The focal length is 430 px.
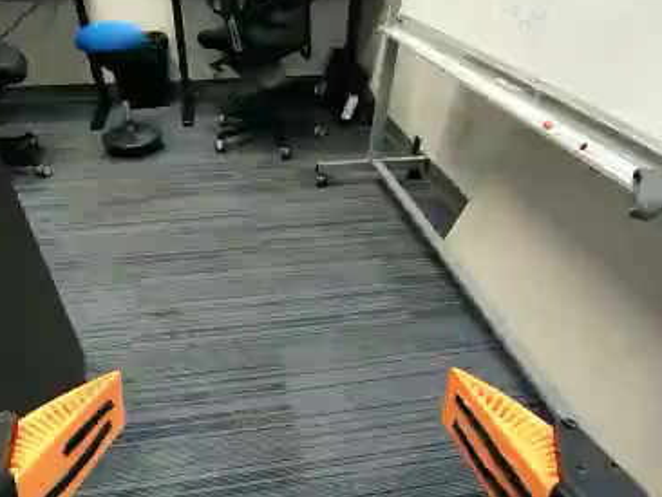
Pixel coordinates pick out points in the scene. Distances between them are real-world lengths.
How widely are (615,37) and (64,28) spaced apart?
3007 millimetres

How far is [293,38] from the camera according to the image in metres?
2.20

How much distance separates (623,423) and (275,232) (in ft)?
4.12

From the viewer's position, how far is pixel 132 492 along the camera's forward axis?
88.2 cm

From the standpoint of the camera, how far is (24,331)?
74.7cm

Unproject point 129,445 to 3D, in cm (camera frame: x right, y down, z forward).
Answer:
(-50.1, 48.9, 97.0)

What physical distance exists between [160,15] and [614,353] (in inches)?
118.28

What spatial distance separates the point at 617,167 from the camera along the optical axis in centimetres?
84.9

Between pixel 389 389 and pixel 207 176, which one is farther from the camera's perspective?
pixel 207 176

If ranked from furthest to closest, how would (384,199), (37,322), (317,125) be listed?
(317,125)
(384,199)
(37,322)

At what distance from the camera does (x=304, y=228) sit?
1.82 metres

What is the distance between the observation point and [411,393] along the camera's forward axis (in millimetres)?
1201

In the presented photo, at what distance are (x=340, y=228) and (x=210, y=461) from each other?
1104mm

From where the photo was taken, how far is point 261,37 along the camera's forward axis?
2088mm

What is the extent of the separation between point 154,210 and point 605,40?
1.60 m

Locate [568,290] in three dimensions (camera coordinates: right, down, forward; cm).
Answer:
(60.3, 11.1, 118.8)

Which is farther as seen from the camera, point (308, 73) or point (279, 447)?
point (308, 73)

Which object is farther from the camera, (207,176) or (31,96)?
(31,96)

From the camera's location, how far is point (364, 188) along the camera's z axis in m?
2.13

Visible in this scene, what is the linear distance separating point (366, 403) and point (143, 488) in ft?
1.96

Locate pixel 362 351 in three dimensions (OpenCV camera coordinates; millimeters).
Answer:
(90, 314, 1306)

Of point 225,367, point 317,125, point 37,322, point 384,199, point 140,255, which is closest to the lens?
point 37,322

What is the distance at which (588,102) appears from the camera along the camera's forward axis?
961mm
